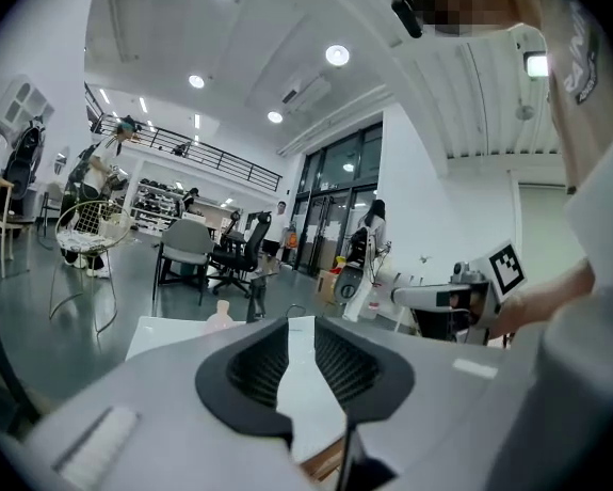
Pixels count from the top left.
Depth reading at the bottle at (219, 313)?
0.37 metres
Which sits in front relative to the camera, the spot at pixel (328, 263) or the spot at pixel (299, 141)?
the spot at pixel (328, 263)
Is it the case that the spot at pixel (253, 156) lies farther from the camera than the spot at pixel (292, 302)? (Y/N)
Y
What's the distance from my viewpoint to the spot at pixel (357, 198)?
4.07 metres
